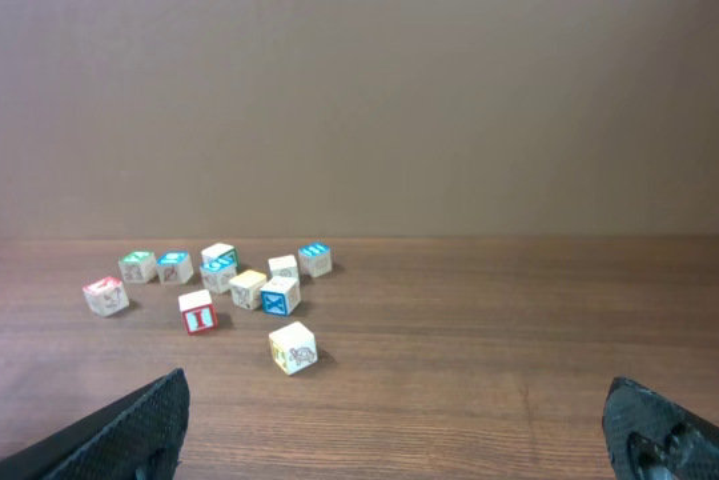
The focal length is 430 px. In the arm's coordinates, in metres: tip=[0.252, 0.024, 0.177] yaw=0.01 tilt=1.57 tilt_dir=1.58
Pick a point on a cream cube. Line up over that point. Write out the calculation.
Cream cube: pixel (248, 284)
Where the gripper would land: below the picture
Offset right in the picture: about -0.167 m
Offset up in the picture: about 0.332 m
Picture right, in the arm's axes = (cos(yaw), sin(yaw)) = (cos(0.01), sin(0.01)) = (1.000, 0.010)
Picture up, in the arm's axes = (-sin(yaw), cos(yaw)) = (-0.010, 1.000)
Move = offset right * picture right + offset up * picture up = -0.167 * (1.000, 0.010) + 0.332 * (-0.010, 1.000) = (-0.170, 0.330) m
Goal = tip + move = (0.252, 0.024) + (-0.170, 0.330) = (0.082, 0.354) m
Distance to move = sqrt((-0.170)^2 + 0.330^2) = 0.371 m
Lined up already (within 0.02 m)? 0.371 >= 0.02, so no
